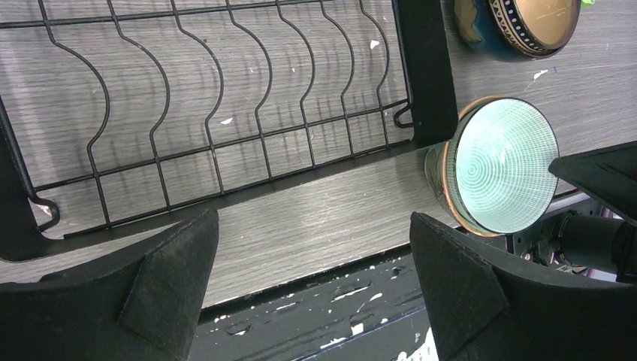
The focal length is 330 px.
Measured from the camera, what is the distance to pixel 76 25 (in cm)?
20.6

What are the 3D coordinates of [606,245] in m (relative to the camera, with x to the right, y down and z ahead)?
(0.314, 0.068, 0.350)

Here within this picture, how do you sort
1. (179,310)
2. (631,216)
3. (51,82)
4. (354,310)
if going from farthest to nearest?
(354,310) > (631,216) > (51,82) > (179,310)

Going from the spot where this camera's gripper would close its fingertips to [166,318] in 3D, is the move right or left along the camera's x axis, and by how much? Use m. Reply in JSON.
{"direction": "left", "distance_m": 0.045}

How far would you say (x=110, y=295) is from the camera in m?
0.073

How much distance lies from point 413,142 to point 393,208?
0.214 ft

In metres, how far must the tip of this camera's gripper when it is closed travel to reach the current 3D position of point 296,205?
0.124

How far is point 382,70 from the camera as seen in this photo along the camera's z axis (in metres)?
0.298

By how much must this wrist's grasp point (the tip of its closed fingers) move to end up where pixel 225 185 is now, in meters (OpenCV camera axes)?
(-0.069, -0.016, 0.100)

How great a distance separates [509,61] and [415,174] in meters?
0.133

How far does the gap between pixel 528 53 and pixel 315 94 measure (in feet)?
0.609

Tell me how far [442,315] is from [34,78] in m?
0.261

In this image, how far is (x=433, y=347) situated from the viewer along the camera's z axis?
0.338 m

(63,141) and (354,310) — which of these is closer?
(63,141)

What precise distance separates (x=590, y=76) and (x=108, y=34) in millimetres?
540

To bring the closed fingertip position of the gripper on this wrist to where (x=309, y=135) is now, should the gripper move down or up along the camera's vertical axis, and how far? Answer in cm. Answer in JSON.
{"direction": "up", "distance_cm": 5.6}

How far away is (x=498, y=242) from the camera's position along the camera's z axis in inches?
14.50

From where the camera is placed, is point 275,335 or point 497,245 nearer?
point 275,335

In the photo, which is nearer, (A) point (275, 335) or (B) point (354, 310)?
(A) point (275, 335)

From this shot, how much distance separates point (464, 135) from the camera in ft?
0.823

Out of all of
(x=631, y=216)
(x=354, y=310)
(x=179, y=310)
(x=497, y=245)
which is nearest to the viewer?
(x=179, y=310)

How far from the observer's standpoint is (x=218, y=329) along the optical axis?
25.2 centimetres

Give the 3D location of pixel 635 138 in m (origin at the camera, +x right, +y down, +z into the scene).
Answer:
(0.466, -0.065, 0.472)

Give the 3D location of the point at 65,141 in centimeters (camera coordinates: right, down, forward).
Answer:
(-16.3, -2.7, 20.8)

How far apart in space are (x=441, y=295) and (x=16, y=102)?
0.849ft

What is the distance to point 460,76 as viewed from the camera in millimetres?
335

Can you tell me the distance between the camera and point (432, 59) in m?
0.257
